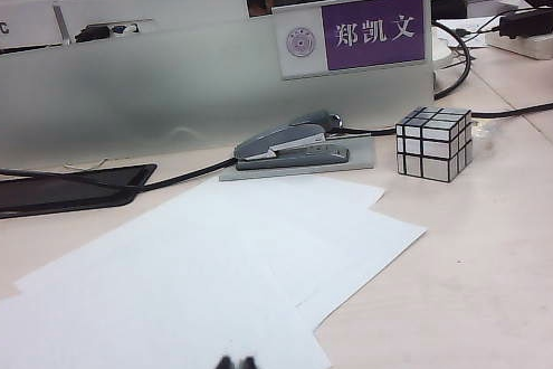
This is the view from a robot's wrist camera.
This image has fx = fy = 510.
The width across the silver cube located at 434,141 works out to 8 centimeters.
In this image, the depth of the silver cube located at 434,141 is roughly 51 centimeters.
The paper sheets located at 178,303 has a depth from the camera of 40 centimeters.
